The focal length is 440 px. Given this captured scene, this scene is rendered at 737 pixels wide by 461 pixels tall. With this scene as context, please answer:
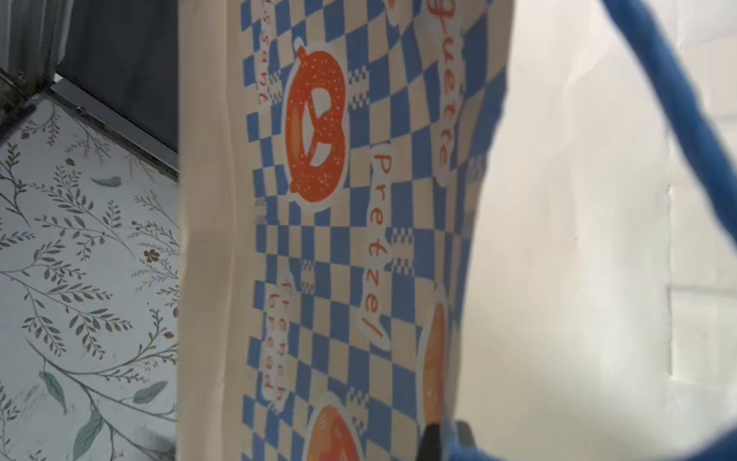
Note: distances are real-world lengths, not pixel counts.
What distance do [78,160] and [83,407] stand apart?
0.793 ft

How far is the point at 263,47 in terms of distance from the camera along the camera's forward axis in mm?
174

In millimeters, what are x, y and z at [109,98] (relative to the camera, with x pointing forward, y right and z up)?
(590, -311, 155)

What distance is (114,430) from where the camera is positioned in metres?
0.467

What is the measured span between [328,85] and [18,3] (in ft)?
1.605

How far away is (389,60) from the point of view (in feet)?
0.376

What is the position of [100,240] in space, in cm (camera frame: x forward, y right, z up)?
(51.8, -27.6, -0.7)

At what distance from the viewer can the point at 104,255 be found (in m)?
0.516

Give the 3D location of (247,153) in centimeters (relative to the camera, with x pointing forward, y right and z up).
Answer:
(18.9, -4.8, 3.0)

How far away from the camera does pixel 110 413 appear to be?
1.543 feet

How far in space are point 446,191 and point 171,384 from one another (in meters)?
0.486

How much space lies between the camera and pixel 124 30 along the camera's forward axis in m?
0.503

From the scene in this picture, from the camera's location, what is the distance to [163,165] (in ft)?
1.929

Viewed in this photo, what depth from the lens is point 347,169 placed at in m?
0.136

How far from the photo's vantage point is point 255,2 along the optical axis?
0.177 m

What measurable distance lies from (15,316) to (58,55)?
0.279 m

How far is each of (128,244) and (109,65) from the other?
0.195 m
